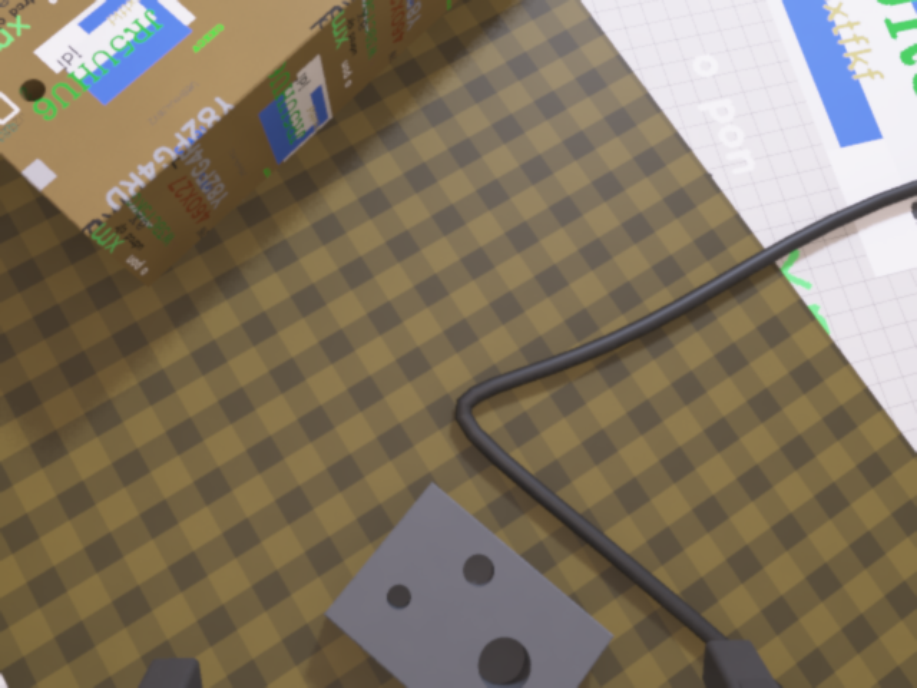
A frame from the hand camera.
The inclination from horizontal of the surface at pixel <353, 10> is 89 degrees.
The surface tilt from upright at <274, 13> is 90 degrees.
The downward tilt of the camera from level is 77 degrees.
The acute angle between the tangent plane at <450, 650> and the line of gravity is 90 degrees.
